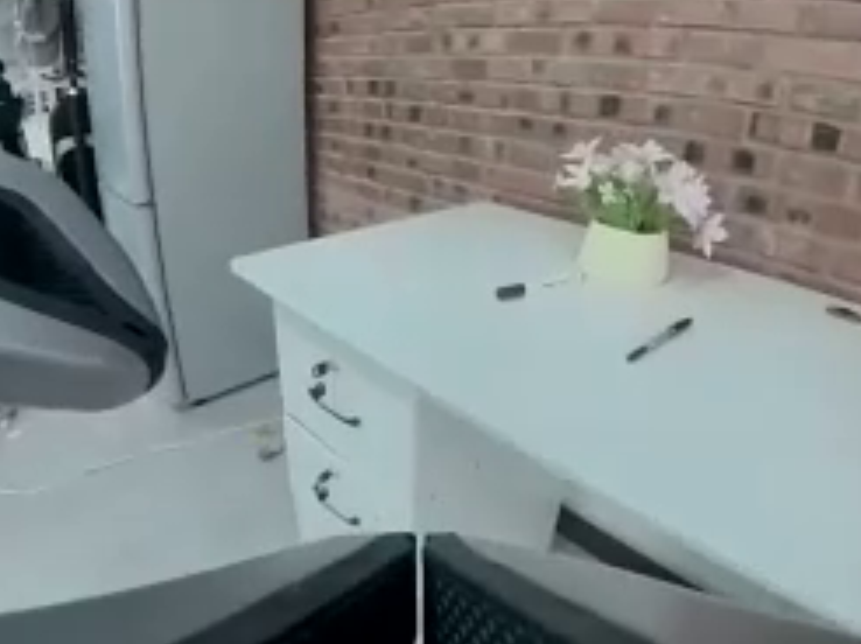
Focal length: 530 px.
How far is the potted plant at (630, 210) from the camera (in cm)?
73.9
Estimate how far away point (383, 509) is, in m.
0.745
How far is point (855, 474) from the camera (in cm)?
37.1
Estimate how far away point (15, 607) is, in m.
0.875
